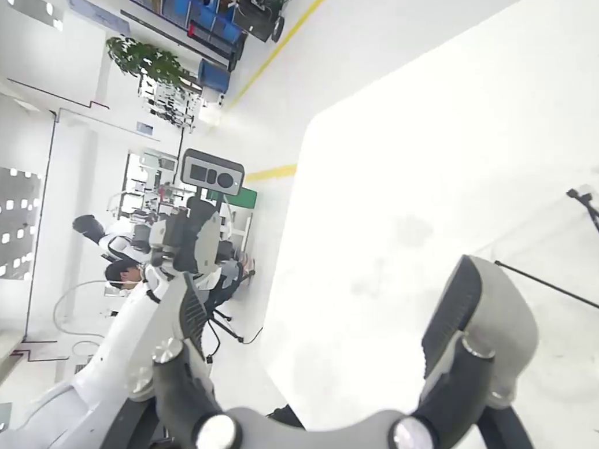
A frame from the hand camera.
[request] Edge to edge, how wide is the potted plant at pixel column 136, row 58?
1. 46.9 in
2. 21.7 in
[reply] 2.
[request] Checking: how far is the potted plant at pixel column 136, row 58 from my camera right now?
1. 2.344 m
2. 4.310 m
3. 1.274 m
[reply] 2.
